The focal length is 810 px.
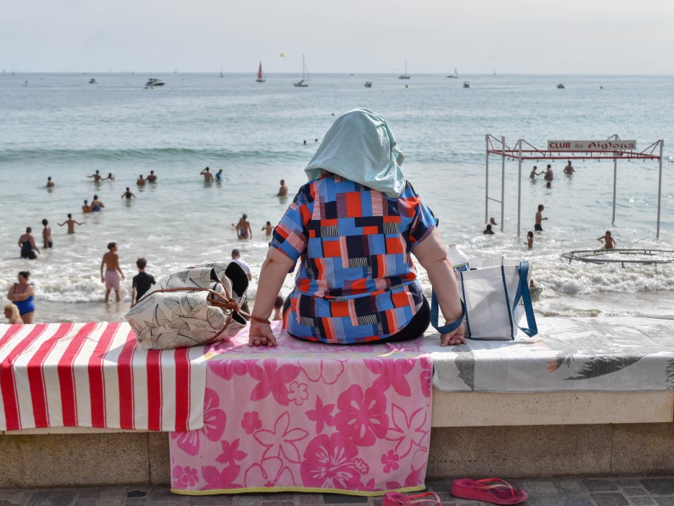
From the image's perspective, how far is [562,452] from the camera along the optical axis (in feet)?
10.8

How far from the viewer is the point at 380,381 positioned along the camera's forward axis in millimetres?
3113

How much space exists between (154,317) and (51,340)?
1.81ft

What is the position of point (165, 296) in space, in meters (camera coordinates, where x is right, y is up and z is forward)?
(-0.69, -0.17, 3.27)

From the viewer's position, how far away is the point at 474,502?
10.1 ft

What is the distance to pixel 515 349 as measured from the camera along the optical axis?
3212 millimetres

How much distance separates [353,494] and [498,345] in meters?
0.83

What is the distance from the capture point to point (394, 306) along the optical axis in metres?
3.32

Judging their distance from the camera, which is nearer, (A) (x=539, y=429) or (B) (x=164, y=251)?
(A) (x=539, y=429)

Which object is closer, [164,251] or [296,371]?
[296,371]

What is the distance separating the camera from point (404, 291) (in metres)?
3.33

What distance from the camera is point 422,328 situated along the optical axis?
3.41m

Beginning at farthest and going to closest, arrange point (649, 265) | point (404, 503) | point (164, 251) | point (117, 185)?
1. point (117, 185)
2. point (164, 251)
3. point (649, 265)
4. point (404, 503)

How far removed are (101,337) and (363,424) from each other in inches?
47.1

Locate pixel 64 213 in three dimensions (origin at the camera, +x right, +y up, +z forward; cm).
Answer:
(-907, 131, 2718)

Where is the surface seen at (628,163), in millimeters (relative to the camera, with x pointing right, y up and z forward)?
(14623, 4470, 40481)

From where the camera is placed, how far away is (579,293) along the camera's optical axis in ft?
47.4

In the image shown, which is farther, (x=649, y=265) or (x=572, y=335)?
(x=649, y=265)

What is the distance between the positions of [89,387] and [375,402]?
1.09 metres

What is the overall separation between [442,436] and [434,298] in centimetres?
57

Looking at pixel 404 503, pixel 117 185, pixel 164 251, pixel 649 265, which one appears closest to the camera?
pixel 404 503

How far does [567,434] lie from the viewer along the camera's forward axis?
10.8 feet

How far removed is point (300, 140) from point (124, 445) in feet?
169
